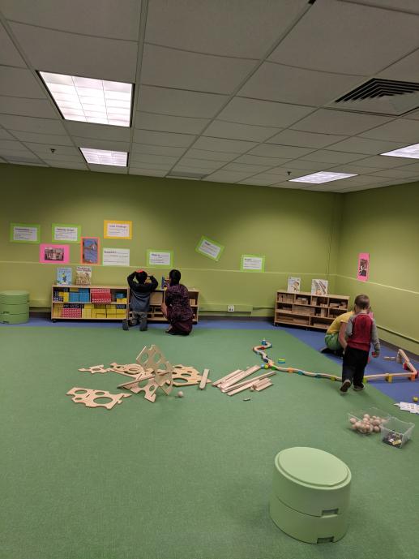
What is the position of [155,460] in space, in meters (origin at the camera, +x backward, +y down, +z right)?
(-3.10, 1.45, -0.44)

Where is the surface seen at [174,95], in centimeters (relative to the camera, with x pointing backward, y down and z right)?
(-307, -146, -28)

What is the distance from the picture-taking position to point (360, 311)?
467 cm

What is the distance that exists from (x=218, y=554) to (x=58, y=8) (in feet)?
10.0

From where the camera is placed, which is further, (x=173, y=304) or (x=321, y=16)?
(x=173, y=304)

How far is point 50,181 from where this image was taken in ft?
24.4

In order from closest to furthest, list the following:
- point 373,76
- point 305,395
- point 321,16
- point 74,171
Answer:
point 321,16
point 373,76
point 305,395
point 74,171

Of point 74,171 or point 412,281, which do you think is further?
point 74,171

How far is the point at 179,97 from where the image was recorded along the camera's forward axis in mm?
3111

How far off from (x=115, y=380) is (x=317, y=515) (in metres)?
2.89

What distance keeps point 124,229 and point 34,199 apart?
1765 mm

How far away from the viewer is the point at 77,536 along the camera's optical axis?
228cm

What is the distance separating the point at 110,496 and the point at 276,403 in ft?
7.17

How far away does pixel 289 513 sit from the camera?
7.89 ft

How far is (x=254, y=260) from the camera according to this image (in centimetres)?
839

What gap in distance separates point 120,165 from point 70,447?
15.9ft

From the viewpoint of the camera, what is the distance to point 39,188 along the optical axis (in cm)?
742

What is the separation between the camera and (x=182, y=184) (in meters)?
7.93

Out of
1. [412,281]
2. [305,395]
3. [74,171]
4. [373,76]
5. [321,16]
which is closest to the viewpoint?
[321,16]

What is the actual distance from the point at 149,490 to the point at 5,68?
3.16 meters

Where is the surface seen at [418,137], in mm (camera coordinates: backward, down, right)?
(-3771, -1383, 2039)

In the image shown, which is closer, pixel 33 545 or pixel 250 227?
pixel 33 545

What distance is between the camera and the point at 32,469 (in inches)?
114
